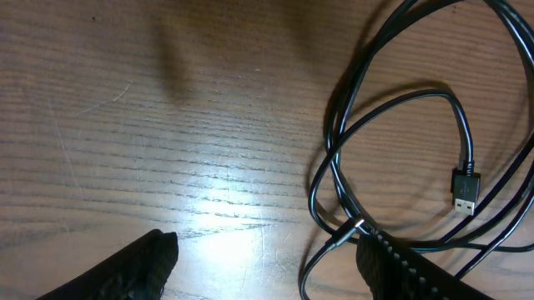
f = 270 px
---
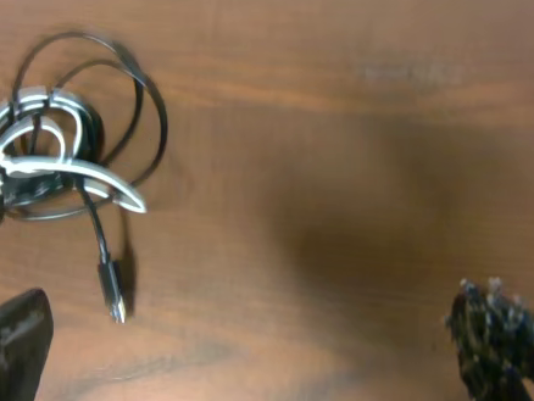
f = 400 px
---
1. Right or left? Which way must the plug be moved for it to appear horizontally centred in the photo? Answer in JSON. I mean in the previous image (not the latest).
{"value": "left"}
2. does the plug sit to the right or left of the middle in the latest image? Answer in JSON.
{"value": "left"}
